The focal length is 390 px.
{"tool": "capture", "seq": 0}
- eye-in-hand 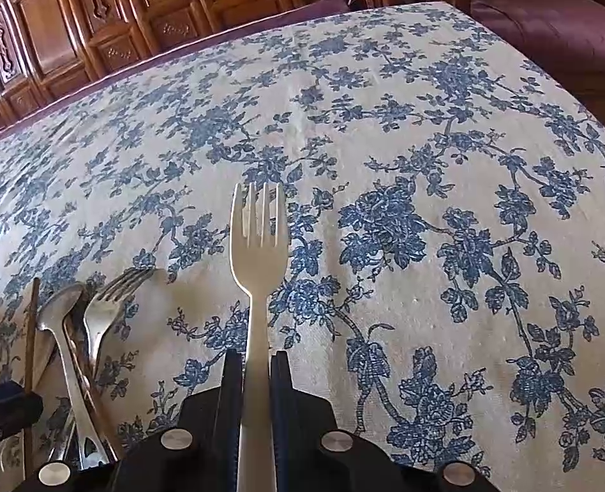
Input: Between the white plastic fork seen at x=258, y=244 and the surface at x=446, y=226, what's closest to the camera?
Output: The white plastic fork seen at x=258, y=244, by the look of it.
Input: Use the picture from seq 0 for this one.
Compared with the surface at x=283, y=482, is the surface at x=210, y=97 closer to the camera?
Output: no
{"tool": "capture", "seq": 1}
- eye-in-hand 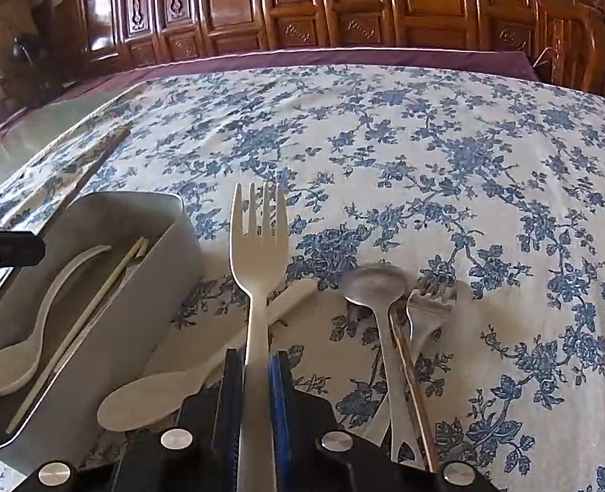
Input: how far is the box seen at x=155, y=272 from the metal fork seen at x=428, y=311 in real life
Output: I get 166 millimeters.
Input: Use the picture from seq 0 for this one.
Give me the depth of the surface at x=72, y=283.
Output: It's roughly 242 millimeters from the lens.
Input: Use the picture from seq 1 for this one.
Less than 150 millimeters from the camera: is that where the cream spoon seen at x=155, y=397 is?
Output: no
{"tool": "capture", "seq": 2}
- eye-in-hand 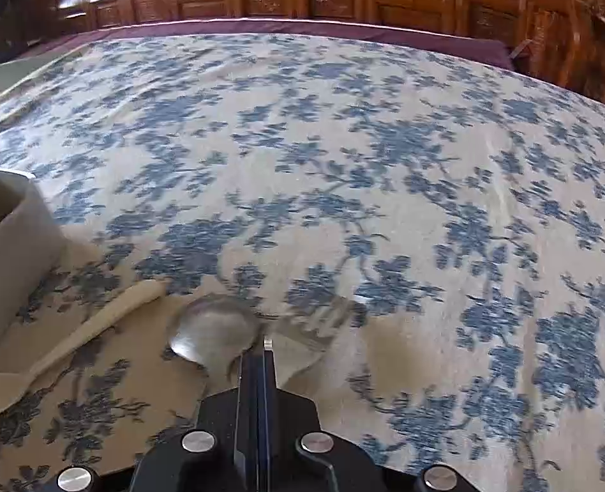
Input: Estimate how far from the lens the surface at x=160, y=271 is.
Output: The surface at x=160, y=271 sits about 219 millimeters away.
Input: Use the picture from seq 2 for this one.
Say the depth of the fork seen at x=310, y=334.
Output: 189 millimeters, roughly.
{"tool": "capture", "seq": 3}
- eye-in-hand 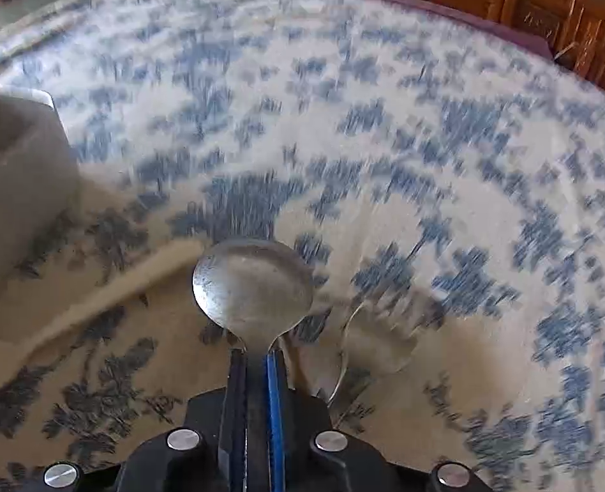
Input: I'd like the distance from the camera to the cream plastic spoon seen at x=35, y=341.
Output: The cream plastic spoon seen at x=35, y=341 sits about 137 millimeters away.
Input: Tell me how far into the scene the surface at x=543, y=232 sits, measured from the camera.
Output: The depth is 204 millimeters.
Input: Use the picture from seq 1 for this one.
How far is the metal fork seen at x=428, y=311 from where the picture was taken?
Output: About 222 millimeters from the camera.
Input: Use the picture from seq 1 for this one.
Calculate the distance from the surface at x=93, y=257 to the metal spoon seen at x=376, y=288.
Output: Close to 232 millimeters.
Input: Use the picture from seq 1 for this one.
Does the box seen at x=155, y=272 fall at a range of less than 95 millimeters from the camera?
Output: no
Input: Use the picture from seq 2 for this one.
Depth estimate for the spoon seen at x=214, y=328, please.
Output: About 181 millimeters.
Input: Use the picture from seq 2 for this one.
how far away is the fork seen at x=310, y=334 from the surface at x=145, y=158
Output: My estimate is 215 millimeters.
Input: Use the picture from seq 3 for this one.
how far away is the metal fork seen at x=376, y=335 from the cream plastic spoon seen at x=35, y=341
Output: Approximately 141 millimeters.
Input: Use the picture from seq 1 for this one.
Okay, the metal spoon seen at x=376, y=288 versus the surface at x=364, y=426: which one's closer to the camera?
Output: The surface at x=364, y=426, I think.
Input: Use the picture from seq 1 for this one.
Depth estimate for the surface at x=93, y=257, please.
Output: Around 301 millimeters.
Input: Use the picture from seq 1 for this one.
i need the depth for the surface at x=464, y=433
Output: The surface at x=464, y=433 sits about 171 millimeters away.
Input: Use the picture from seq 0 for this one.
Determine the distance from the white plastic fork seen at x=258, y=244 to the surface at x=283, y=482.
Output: Estimated: 113 millimeters.
